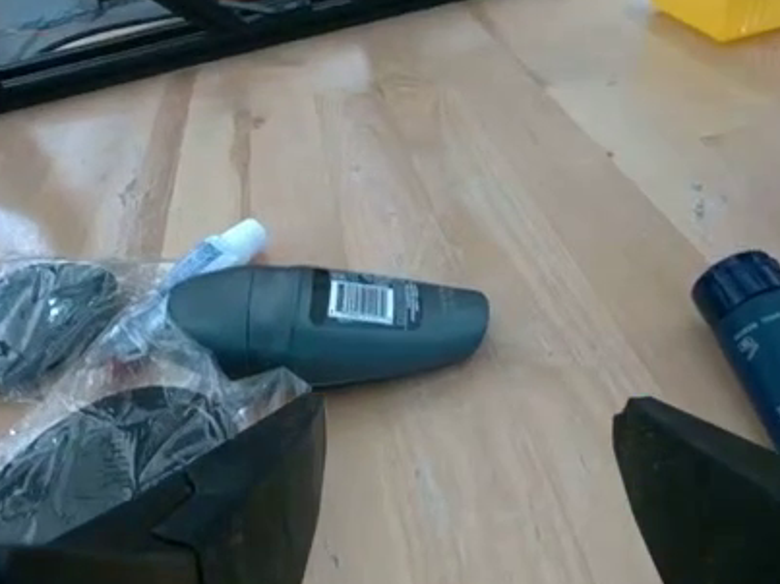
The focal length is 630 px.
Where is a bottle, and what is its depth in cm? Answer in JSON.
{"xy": [355, 327], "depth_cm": 21.3}
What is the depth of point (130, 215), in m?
0.356
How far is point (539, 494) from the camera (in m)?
0.186
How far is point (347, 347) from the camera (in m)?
0.212
